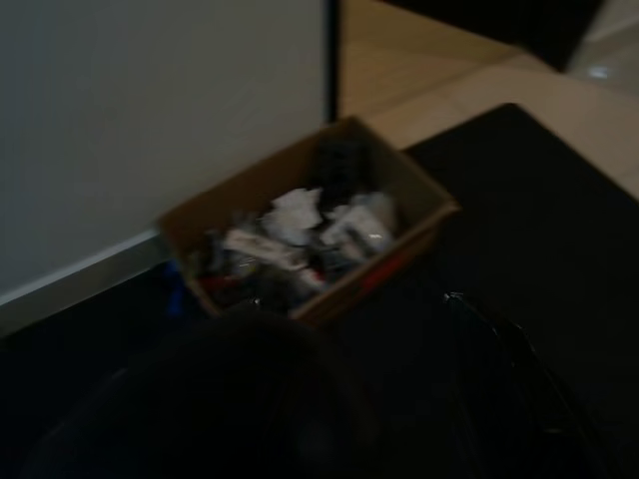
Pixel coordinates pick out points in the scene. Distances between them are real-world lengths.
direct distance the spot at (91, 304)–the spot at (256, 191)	13.2 inches.
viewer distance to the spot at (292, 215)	25.5 inches.
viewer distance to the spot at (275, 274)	23.7 inches.
